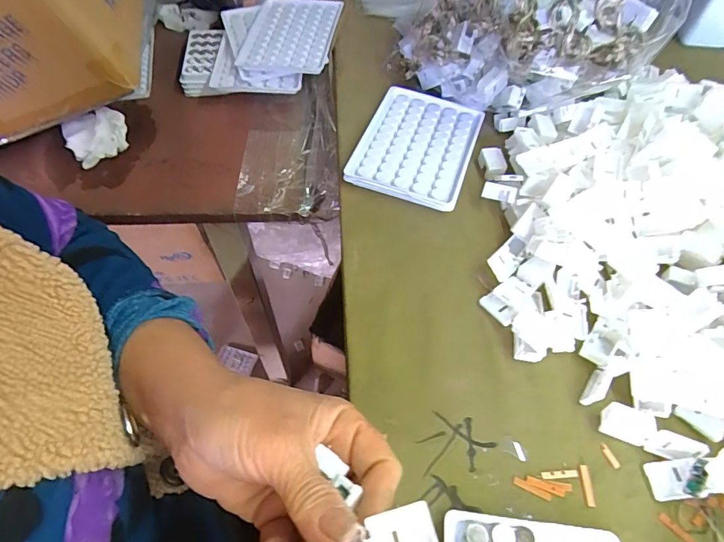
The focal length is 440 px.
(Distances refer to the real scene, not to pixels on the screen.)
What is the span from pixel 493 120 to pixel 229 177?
0.256 m

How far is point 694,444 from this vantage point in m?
0.255

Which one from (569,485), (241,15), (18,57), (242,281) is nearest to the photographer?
(569,485)

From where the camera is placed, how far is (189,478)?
22.7cm

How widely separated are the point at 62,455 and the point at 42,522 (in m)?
0.031

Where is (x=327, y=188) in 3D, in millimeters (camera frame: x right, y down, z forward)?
(-34, -80, 427)

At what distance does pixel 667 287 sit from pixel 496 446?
0.159m

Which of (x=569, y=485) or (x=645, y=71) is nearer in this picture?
(x=569, y=485)

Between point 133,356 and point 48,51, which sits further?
point 48,51

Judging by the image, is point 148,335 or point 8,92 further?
point 8,92

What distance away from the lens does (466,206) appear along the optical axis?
357mm

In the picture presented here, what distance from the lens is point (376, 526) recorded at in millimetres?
188

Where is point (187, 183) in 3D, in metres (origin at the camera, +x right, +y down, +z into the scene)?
(-0.167, -0.084, 0.425)

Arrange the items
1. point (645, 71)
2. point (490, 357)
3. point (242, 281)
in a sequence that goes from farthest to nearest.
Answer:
point (242, 281) → point (645, 71) → point (490, 357)

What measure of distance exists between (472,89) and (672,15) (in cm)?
15.5

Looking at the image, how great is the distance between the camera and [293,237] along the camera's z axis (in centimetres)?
105.7

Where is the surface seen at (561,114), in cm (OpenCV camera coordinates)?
(16.9, -13.2, 37.0)

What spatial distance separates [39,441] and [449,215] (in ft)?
0.952

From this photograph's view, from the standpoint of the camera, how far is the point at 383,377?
0.285 metres

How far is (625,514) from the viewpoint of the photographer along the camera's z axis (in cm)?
24.7

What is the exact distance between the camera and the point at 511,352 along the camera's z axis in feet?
0.964

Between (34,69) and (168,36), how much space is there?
24.6cm

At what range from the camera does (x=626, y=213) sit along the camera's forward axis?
12.91 inches
